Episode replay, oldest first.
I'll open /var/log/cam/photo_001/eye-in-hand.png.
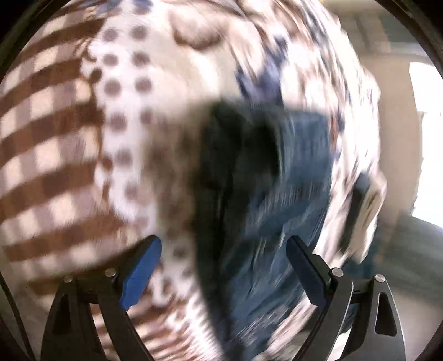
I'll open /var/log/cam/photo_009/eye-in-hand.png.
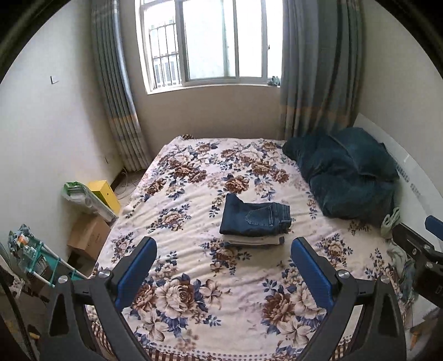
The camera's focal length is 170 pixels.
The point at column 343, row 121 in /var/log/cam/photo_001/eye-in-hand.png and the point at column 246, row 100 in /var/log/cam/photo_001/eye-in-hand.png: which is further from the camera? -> the point at column 343, row 121 in /var/log/cam/photo_001/eye-in-hand.png
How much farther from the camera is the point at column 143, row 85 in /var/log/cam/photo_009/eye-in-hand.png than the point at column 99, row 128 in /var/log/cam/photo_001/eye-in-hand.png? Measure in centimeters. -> 129.4 centimetres
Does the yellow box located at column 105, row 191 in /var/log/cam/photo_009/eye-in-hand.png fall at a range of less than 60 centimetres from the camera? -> no
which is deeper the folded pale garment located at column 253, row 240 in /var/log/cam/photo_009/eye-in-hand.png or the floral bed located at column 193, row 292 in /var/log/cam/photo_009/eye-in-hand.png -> the folded pale garment
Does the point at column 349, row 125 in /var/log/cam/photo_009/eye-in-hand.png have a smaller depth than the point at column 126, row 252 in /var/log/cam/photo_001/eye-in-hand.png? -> no
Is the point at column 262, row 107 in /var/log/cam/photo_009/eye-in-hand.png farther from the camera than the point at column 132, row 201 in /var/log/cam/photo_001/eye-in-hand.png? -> yes
